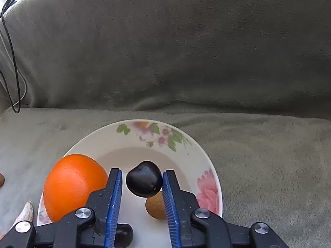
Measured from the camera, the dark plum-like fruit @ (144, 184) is 11.4 centimeters away.
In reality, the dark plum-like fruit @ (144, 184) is 2.2 centimeters wide.
